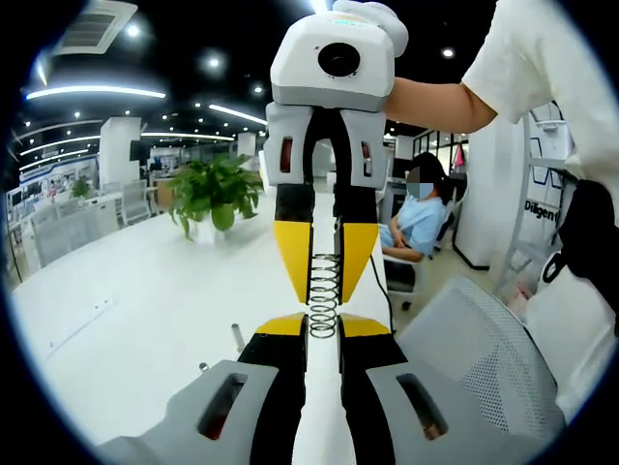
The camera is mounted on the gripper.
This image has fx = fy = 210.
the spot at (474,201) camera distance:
85.2 in
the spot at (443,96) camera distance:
7.5 in
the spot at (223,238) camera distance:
26.6 in
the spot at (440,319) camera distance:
9.1 in
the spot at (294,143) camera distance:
4.6 in
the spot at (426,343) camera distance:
9.2 in
